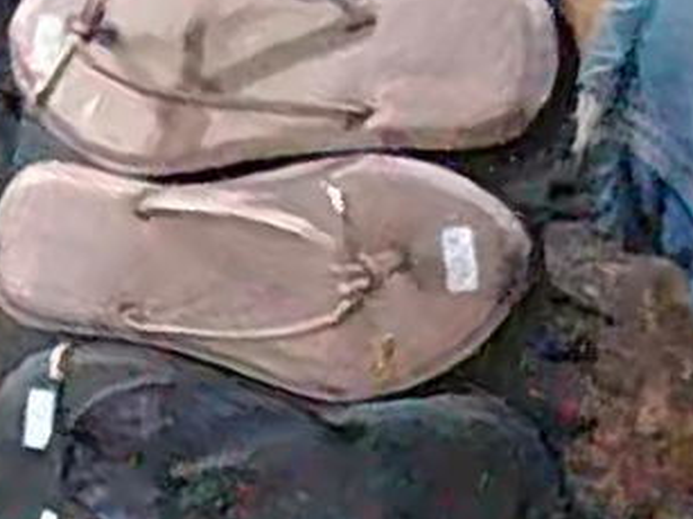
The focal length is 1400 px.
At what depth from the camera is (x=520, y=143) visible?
0.527 meters

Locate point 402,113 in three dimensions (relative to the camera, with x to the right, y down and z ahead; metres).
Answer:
(0.022, -0.056, 0.537)

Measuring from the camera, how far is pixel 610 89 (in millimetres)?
505

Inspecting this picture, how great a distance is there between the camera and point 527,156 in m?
0.529

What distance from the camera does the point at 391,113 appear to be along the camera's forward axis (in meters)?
0.538

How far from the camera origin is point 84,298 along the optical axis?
1.900 ft

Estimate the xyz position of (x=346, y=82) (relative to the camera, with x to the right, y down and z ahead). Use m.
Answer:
(0.000, -0.069, 0.544)

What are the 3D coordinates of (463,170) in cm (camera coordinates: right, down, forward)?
(4.5, -3.4, 53.5)

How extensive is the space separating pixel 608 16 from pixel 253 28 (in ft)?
0.478

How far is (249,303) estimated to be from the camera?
21.86 inches

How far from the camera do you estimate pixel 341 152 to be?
543mm

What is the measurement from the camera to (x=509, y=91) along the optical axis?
0.526 metres

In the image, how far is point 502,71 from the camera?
1.726ft

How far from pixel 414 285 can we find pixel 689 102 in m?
0.123
